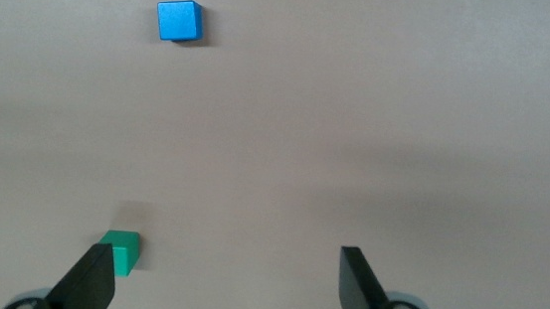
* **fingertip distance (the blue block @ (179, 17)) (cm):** 40.4
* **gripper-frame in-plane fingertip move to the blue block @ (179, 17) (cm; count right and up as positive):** (-8.7, 14.9)
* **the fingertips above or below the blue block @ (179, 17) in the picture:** below
